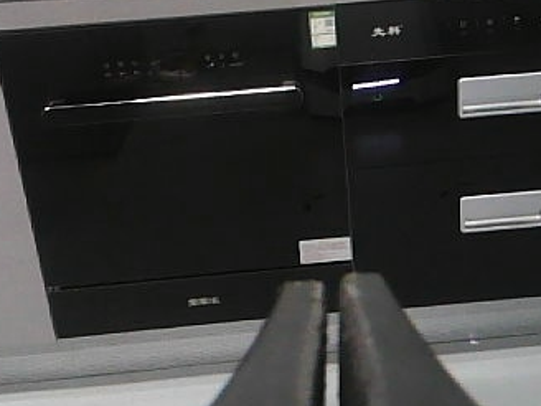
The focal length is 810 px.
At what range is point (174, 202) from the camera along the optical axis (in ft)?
5.02

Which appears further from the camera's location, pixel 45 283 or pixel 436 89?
pixel 45 283

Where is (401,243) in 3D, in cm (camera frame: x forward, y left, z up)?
(157.6, -25.3, -7.8)

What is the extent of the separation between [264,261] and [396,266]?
0.26 m

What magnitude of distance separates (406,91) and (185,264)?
21.08 inches

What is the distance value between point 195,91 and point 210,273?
14.40 inches

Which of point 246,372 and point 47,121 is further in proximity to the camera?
point 47,121

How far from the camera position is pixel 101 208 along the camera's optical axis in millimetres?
1534

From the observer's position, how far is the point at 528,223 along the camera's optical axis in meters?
1.55

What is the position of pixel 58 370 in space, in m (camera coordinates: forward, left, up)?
(1.706, 0.419, -0.330)

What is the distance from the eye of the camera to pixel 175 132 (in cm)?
146.9

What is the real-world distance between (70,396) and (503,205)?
3.030 ft

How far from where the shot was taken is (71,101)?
4.753 ft

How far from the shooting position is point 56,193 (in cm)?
151.9

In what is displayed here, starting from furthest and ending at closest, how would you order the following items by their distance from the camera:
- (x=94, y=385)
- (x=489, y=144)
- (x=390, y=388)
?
(x=94, y=385) → (x=489, y=144) → (x=390, y=388)

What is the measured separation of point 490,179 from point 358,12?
41.0 centimetres

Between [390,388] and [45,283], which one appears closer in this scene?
[390,388]

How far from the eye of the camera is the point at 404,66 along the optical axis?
1420mm

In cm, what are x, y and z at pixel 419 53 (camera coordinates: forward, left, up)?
(140.9, -26.3, 26.2)

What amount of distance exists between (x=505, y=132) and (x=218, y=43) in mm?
547

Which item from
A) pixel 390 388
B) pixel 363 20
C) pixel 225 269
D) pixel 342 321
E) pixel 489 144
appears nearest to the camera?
pixel 390 388

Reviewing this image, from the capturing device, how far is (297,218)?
155.0cm

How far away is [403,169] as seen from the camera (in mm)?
1507
